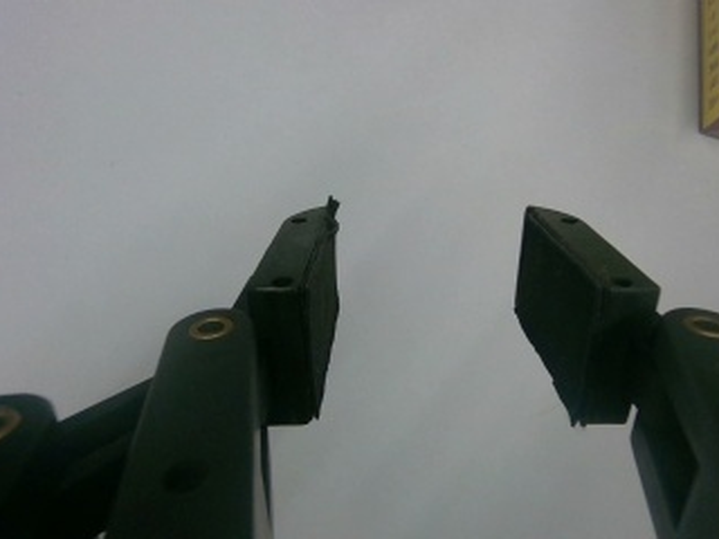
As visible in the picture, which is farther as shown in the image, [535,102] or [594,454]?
[535,102]

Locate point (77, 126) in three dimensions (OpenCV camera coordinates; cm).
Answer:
(-12.5, -6.3, 22.6)

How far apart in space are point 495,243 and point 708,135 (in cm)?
13.9

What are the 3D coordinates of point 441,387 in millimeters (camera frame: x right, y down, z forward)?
(34, 48, 196)

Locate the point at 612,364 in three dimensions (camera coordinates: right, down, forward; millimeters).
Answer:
(43, 16, 80)

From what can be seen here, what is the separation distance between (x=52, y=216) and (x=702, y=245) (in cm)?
29.4

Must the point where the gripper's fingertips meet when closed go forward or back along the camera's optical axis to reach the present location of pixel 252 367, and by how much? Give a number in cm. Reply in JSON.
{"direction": "back", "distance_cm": 3.7}

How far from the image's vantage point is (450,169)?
229 mm

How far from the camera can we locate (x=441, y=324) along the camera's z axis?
0.205m

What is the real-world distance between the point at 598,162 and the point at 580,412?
18.8 cm

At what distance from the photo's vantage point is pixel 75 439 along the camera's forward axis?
0.068 m

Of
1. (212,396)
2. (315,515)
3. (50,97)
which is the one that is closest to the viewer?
(212,396)

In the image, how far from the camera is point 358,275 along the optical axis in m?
0.210

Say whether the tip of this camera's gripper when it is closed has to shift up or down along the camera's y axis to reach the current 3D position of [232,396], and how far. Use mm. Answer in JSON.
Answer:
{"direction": "down", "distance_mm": 21}

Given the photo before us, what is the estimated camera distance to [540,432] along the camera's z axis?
0.631ft

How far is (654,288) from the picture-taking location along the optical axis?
75 millimetres

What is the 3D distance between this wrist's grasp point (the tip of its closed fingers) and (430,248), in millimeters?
110

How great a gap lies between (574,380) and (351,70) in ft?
0.668

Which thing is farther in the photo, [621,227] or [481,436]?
[621,227]

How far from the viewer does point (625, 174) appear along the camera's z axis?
23.4cm

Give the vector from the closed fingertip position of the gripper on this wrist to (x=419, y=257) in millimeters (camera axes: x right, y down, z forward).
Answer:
(13, -1, 107)

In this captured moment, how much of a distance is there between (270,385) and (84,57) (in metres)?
0.225

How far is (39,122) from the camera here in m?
0.226

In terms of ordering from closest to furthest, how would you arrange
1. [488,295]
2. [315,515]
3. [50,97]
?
[315,515], [488,295], [50,97]

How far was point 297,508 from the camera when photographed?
17.9 centimetres

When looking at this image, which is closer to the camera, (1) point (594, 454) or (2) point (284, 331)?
(2) point (284, 331)

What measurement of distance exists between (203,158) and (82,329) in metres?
0.086
